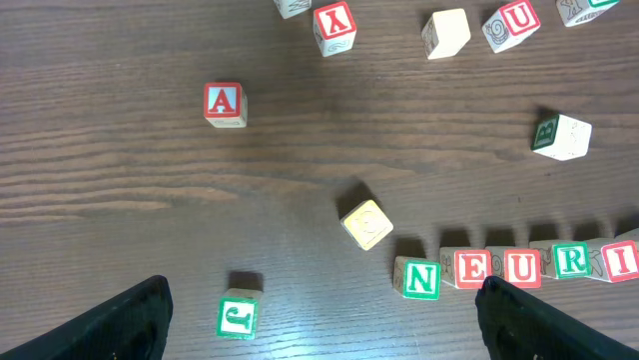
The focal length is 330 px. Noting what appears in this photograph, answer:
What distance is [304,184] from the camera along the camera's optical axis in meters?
0.292

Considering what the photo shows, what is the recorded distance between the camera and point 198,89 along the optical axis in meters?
0.296

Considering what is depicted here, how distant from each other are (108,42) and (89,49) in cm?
1.8

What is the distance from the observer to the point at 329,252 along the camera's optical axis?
0.286 meters

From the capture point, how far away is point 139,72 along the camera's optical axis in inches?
11.61

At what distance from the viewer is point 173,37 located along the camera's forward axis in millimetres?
300

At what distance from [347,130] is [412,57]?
9.6 centimetres

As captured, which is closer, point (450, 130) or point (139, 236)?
point (139, 236)

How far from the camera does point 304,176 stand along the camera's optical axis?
0.960 ft

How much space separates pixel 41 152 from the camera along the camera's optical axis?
283mm

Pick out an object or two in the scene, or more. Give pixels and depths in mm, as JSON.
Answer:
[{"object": "yellow cube", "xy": [366, 224], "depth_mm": 260}, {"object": "green-lettered cube", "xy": [238, 317], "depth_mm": 247}]

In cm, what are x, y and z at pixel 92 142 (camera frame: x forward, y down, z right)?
(28.6, -3.4, -20.5)

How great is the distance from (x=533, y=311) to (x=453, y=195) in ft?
0.788

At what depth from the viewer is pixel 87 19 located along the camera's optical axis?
298 millimetres

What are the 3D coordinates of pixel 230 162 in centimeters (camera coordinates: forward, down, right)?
(29.0, -1.6, -8.2)

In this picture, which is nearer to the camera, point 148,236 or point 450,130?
point 148,236

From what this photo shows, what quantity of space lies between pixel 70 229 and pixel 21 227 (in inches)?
1.60
